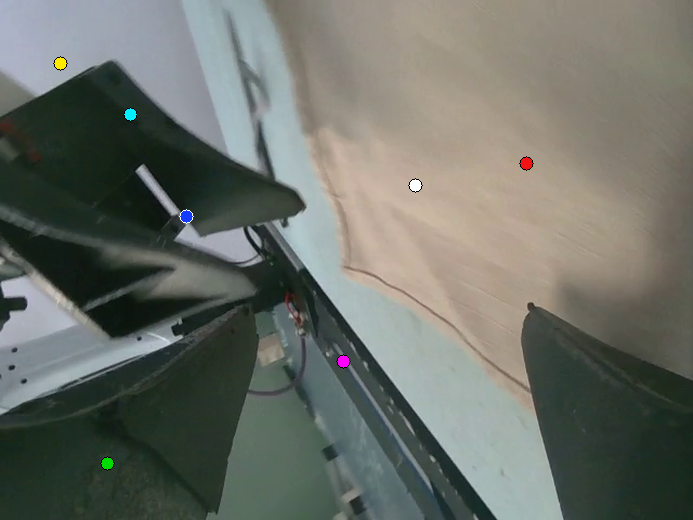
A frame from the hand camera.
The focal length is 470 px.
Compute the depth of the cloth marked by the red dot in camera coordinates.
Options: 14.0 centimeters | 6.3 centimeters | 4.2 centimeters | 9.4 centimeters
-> 14.0 centimeters
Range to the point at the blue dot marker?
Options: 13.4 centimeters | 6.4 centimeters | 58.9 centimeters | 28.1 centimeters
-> 28.1 centimeters
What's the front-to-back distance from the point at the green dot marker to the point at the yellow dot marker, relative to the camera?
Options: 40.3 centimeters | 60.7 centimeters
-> 60.7 centimeters
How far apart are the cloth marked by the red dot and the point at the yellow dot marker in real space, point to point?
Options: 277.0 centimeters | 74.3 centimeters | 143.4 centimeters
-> 74.3 centimeters
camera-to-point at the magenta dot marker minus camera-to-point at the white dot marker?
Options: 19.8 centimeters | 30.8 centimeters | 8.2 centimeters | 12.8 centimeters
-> 30.8 centimeters
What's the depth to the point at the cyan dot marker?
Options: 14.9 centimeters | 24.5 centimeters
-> 24.5 centimeters
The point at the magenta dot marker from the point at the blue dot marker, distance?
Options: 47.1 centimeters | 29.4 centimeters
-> 29.4 centimeters
